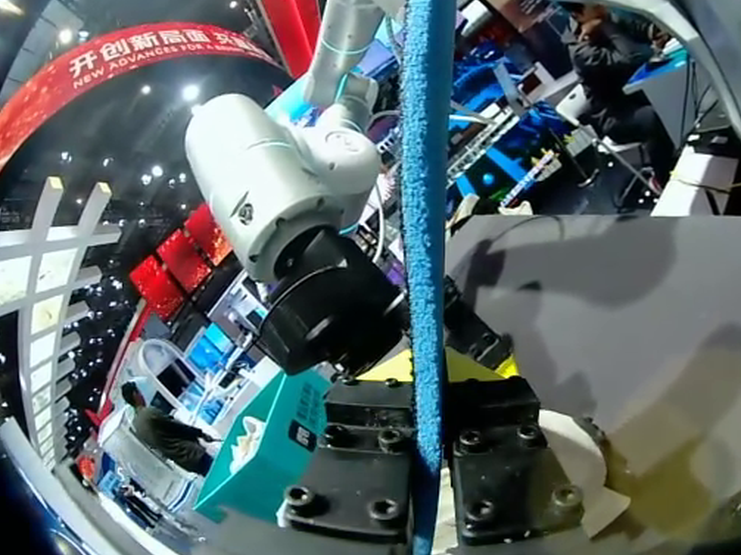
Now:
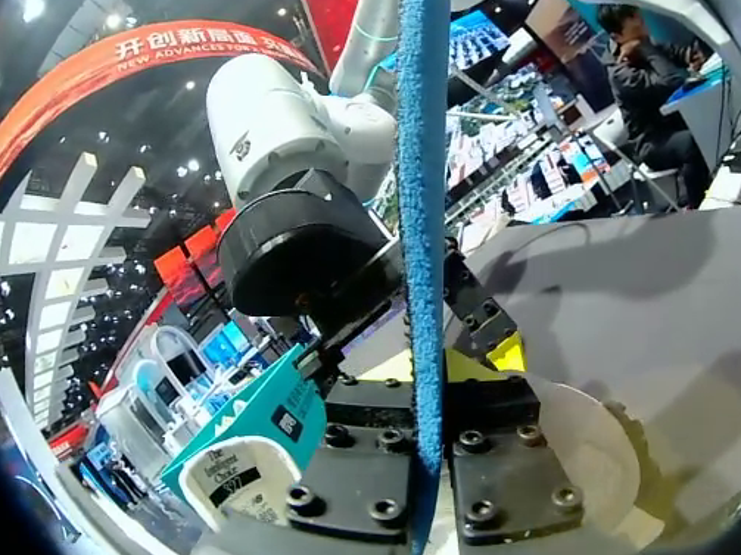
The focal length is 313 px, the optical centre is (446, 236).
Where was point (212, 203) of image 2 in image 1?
[179, 206]
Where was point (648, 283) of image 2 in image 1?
[620, 286]
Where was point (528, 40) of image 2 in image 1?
[483, 11]
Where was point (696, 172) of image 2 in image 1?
[660, 146]
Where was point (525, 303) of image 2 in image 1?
[507, 298]
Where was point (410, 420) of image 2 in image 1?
on the gripper
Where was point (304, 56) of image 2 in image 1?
[258, 47]
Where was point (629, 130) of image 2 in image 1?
[592, 105]
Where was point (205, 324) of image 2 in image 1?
[186, 330]
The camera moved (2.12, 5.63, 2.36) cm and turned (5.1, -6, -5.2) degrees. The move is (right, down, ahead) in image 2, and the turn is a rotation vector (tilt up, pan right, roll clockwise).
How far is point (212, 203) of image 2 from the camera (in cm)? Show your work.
In image 1: (179, 206)
Lens distortion: too large to triangulate
Estimated depth ≈ 559.4 cm
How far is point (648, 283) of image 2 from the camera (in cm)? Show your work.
In image 1: (620, 286)
Lens distortion: too large to triangulate
Estimated depth ≈ 26.1 cm
